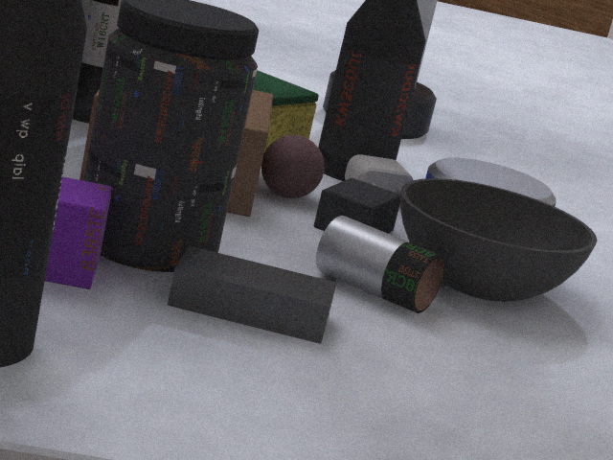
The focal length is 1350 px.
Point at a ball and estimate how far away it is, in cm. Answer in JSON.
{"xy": [292, 166], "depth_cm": 82.7}
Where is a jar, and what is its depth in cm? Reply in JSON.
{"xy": [170, 127], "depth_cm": 65.1}
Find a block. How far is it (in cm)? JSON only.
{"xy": [252, 294], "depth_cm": 63.8}
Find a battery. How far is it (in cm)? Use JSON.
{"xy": [380, 264], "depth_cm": 70.0}
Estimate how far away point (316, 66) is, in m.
1.260
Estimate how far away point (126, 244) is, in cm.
67.1
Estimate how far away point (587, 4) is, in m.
3.414
